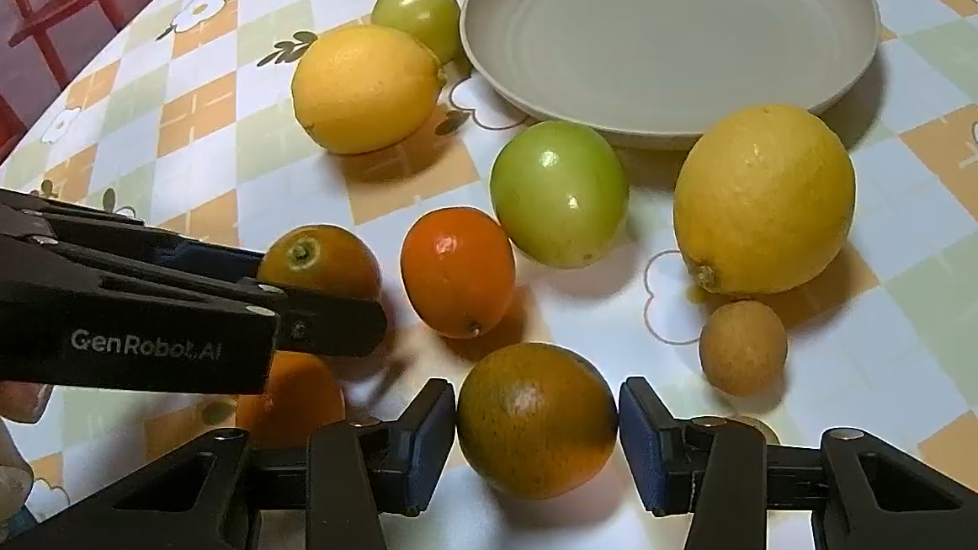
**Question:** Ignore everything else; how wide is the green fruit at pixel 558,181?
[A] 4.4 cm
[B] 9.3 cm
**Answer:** A

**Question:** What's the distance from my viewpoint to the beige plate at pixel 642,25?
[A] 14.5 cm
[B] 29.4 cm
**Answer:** B

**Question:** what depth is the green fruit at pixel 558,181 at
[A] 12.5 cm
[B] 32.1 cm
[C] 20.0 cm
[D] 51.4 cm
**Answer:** C

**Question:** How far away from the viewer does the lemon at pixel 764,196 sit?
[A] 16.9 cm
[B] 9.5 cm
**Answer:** A

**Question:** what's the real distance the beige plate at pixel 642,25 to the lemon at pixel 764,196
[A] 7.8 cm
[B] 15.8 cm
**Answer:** B

